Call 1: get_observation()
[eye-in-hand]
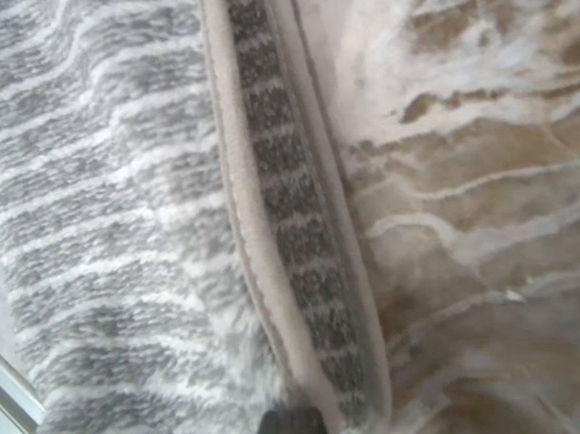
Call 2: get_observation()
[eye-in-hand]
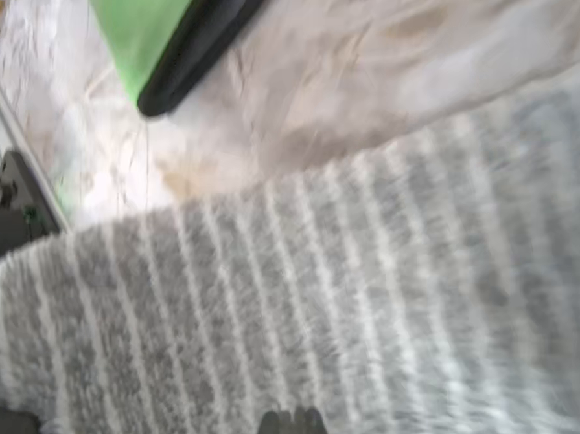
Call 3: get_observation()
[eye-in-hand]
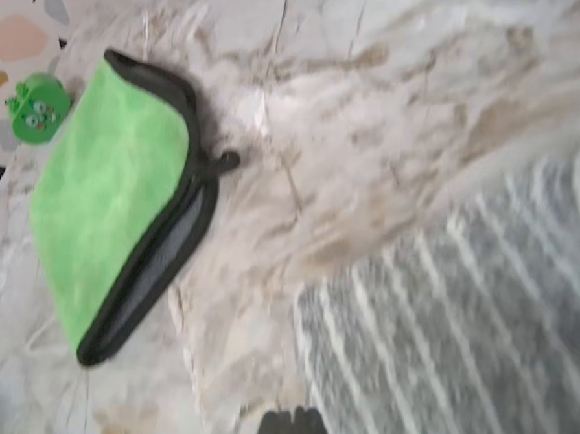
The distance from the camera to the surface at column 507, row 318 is 0.137 m.
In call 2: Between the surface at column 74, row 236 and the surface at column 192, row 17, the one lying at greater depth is the surface at column 192, row 17.
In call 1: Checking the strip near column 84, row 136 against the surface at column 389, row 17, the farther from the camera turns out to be the strip near column 84, row 136.
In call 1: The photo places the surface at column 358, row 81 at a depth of 0.114 m.
